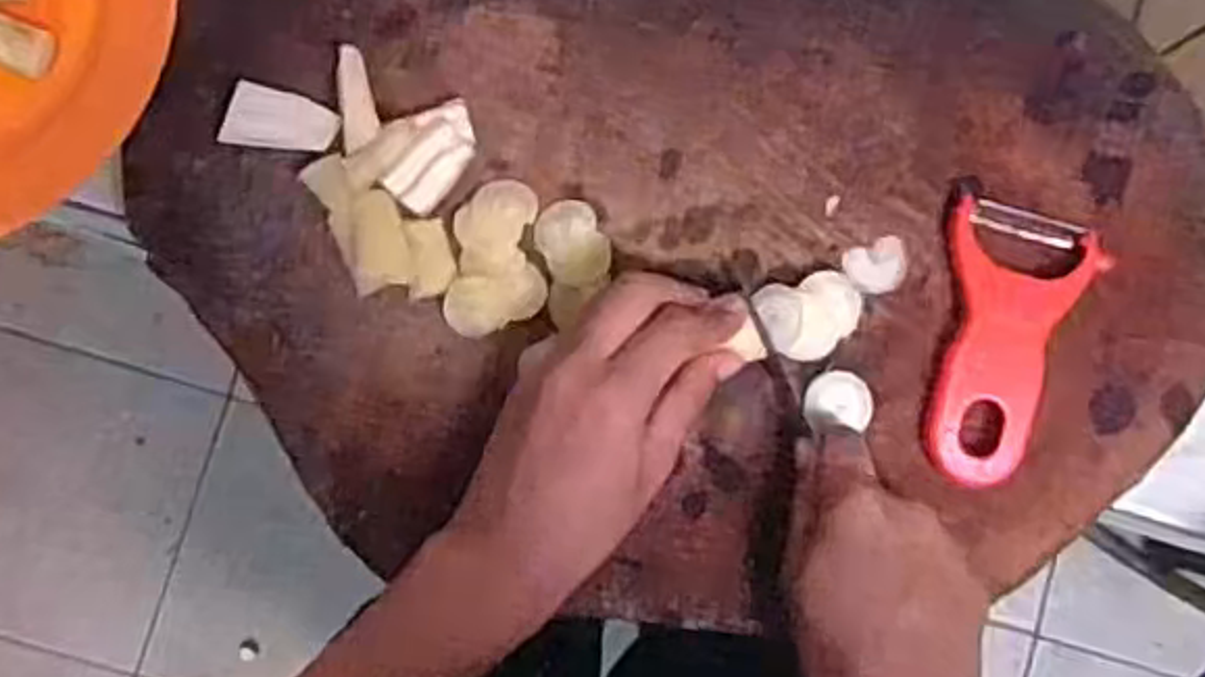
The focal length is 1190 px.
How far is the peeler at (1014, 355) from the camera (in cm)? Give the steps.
Opposite edges: (1039, 215), (941, 479)
True span ≈ 11.3 cm
Span in pixels = sqrt((1039 - 941)^2 + (479 - 215)^2) = 282 px
Depth = focal length * true span / span in pixels = 1190 * 11.3 / 282 = 47.7 cm
